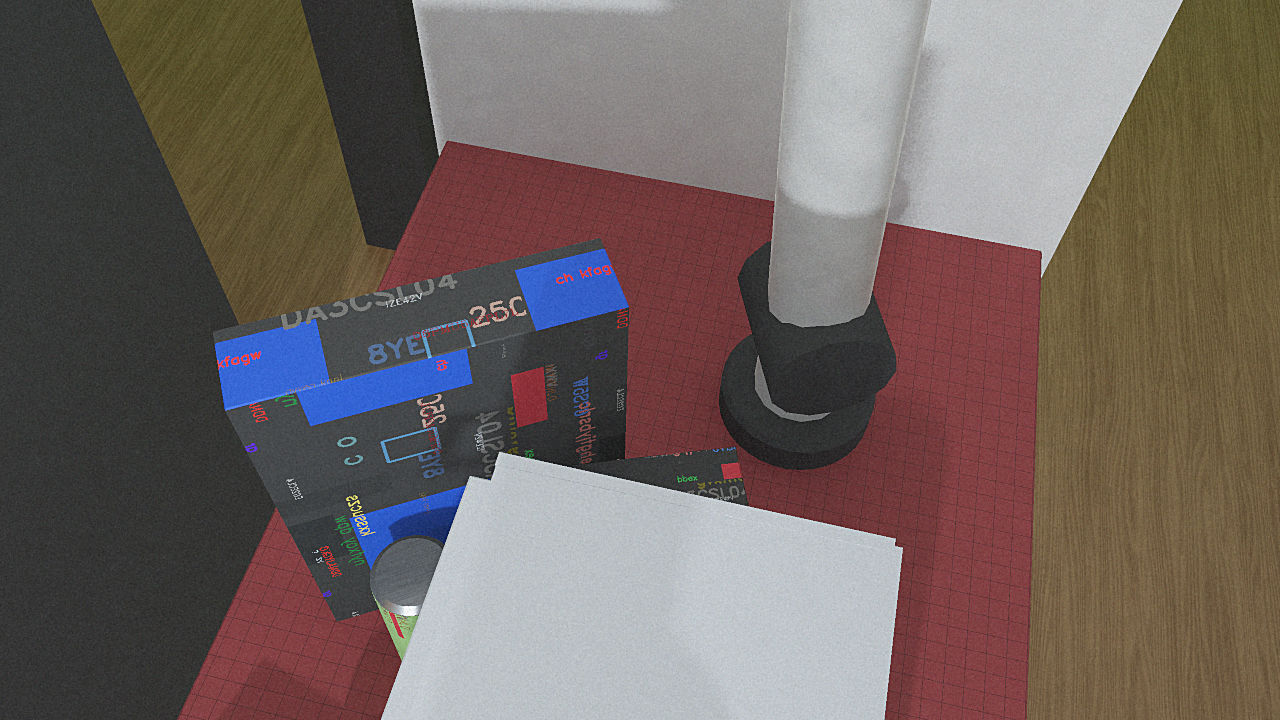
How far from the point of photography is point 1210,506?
6.245 feet

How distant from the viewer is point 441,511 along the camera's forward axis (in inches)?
28.41

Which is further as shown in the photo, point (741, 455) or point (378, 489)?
point (741, 455)

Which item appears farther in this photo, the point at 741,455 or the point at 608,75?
the point at 608,75

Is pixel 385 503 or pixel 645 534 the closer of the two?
pixel 645 534

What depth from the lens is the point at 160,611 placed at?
1.435 m

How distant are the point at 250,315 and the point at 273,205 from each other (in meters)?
0.275

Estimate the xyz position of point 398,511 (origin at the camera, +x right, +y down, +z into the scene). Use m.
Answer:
(-0.152, 0.095, 0.703)

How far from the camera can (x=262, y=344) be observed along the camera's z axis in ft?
1.929

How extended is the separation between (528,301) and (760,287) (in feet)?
0.812

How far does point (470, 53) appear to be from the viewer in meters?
0.980

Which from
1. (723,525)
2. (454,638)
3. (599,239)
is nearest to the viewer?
(454,638)

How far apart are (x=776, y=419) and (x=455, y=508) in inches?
10.65

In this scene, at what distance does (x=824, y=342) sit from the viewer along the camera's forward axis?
75.5cm

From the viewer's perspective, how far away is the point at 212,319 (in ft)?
4.643

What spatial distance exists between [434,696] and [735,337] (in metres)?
0.566

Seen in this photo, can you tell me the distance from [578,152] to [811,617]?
68.0cm

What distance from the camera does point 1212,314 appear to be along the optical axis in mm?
2139

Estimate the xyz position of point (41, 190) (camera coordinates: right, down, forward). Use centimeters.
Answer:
(-56.0, -15.9, 104.6)

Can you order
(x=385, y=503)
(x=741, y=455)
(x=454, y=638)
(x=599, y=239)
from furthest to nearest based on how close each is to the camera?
(x=741, y=455) > (x=385, y=503) > (x=599, y=239) > (x=454, y=638)

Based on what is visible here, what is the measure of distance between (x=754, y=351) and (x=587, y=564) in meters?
0.462

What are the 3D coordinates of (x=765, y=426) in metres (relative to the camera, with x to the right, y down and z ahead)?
(0.097, 0.051, 0.862)

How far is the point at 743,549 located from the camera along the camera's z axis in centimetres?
46.9
